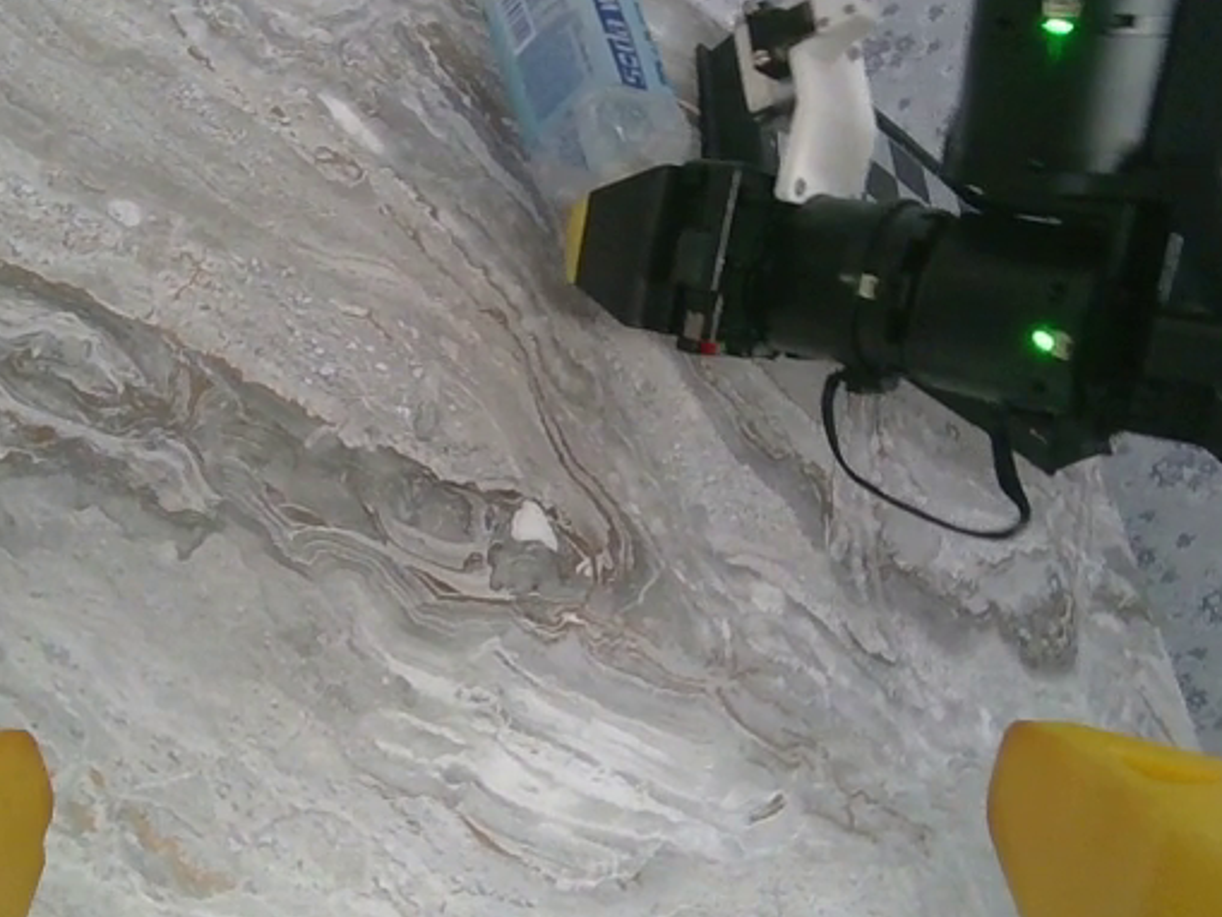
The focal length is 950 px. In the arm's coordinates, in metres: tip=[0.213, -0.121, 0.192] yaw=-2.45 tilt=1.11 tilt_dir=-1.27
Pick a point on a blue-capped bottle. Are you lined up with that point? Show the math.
Blue-capped bottle: pixel (594, 102)
Going straight down, the gripper lands at: (48, 887)
Gap right in the picture ≈ 0.138 m
Gap up in the picture ≈ 0.306 m
Picture right, in the arm's axes = (cos(yaw), sin(yaw)) = (cos(-2.45), sin(-2.45)) = (-0.770, -0.638)
Picture up, in the arm's axes = (-sin(yaw), cos(yaw)) = (0.638, -0.770)
Move = gap right × picture right + gap up × picture up = 0.138 × (-0.770, -0.638) + 0.306 × (0.638, -0.770) = (0.089, -0.324) m
Target = tip + move = (0.213, -0.121) + (0.089, -0.324) = (0.302, -0.445) m
Length of the move = √(0.089² + (-0.324)²) = 0.336 m
Lined up (within 0.02 m)? 0.336 ≥ 0.02, so no
